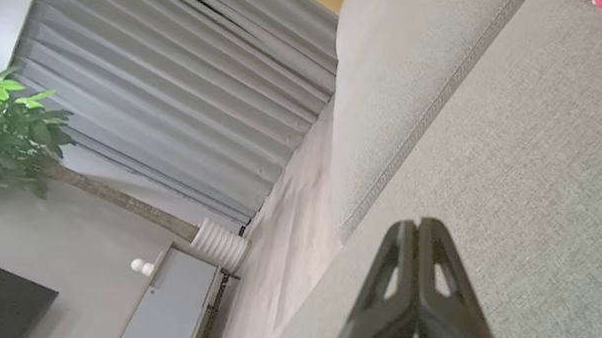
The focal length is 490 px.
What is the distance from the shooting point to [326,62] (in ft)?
12.438

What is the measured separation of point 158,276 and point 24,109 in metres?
1.371

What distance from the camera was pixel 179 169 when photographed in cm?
429.1

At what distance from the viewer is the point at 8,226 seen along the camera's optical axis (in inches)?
129.73

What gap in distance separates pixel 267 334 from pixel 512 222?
1989 millimetres

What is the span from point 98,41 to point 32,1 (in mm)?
453

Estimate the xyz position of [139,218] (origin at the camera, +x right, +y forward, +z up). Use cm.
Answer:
(-114.9, 391.1, -36.9)

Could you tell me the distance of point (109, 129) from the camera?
4.212 m

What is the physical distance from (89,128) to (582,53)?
4355mm

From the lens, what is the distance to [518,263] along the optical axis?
205mm

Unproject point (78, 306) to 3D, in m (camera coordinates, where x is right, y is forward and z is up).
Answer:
(-1.235, 3.048, -0.786)

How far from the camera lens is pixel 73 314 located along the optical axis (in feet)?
9.793

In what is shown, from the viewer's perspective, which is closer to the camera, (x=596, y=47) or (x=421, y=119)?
(x=596, y=47)

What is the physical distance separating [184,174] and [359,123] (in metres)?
3.702

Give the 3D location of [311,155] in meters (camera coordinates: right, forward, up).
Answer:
(0.078, 3.271, 0.087)

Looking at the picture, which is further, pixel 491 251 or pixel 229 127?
pixel 229 127

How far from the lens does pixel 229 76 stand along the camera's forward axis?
12.903 feet

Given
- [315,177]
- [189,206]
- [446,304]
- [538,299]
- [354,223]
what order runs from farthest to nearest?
[189,206], [315,177], [354,223], [538,299], [446,304]

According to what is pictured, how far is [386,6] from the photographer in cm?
106.6

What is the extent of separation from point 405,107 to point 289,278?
168.2 centimetres

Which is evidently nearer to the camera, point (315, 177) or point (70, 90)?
point (315, 177)

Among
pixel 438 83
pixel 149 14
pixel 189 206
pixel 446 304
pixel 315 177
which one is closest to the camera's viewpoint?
pixel 446 304

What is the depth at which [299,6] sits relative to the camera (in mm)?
3665
